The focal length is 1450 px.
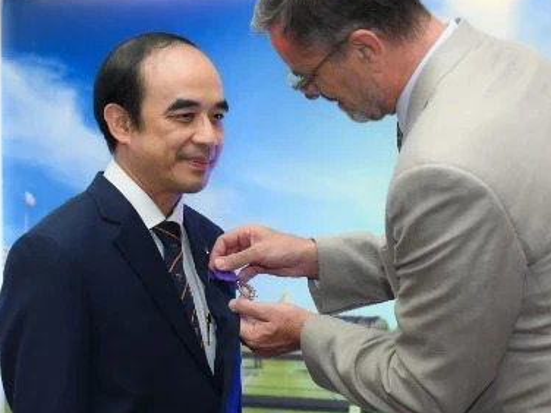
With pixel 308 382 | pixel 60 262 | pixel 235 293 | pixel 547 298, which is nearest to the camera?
pixel 547 298

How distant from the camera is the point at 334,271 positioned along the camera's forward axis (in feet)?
7.19

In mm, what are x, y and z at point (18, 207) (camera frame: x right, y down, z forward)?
(-920, 3, 5209)

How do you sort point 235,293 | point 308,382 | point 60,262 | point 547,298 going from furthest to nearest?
point 308,382 > point 235,293 > point 60,262 > point 547,298

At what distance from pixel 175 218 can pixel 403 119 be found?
546 millimetres

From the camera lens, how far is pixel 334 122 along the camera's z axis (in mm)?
4987

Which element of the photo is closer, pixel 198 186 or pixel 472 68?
pixel 472 68

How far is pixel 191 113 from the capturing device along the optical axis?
2272 millimetres

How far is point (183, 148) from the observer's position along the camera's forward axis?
2242 mm

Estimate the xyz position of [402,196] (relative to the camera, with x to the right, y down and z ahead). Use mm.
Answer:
(150, -11, 1706)

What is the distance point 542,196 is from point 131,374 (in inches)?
28.0

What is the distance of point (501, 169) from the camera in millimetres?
1684

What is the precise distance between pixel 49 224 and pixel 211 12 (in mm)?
3009

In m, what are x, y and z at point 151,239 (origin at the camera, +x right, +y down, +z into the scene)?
(-0.19, 0.05, 2.20)

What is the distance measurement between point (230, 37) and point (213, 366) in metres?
2.93

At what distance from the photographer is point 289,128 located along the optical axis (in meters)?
5.04

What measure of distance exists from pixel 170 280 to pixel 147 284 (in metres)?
0.05

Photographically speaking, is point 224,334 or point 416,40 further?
point 224,334

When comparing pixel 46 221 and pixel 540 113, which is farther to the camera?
pixel 46 221

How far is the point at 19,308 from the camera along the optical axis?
2069 millimetres

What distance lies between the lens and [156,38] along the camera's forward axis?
2301 millimetres

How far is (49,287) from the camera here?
2066 millimetres

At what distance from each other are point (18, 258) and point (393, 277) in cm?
56
